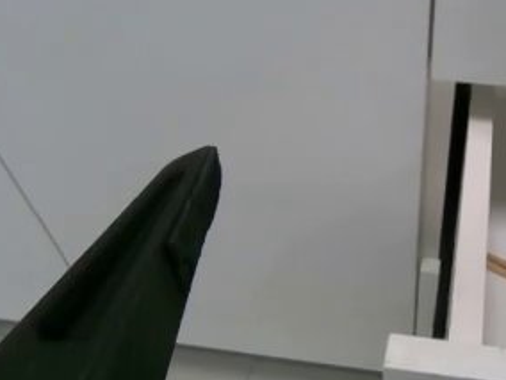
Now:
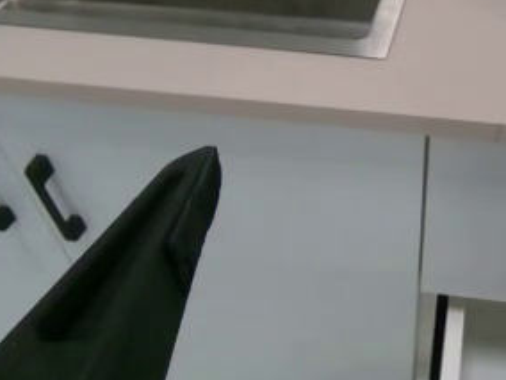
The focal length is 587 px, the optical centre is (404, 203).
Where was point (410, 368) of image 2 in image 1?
[417, 227]
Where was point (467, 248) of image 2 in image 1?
out of view
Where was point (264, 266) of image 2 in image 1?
[204, 45]
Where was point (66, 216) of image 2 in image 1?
out of view
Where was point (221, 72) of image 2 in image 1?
out of view
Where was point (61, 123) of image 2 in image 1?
out of view
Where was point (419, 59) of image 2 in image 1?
out of view
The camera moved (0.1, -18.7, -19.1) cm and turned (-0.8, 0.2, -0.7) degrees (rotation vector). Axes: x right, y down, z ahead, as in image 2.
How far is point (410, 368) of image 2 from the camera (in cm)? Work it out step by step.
In image 1: (417, 227)
Lens distortion: small
Corrected for the turn = (417, 227) rotated by (0.8, -0.2, 0.7) degrees = (415, 219)
Disparity in y = 219 − 368 = -149 px
Pixels from centre = 219 − 203 = 16 px
Depth = (focal length × move down − pixels from centre × move ahead) ÷ disparity = (587 × (-18.7) − 16 × (-19.1)) ÷ (-149) = (-10976.9 − (-305.6)) ÷ (-149) = -10671.3 ÷ (-149) = 71.6 cm
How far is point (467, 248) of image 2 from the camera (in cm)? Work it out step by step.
In image 1: out of view, so can't triangulate
Depth by eye ≈ 55.0 cm
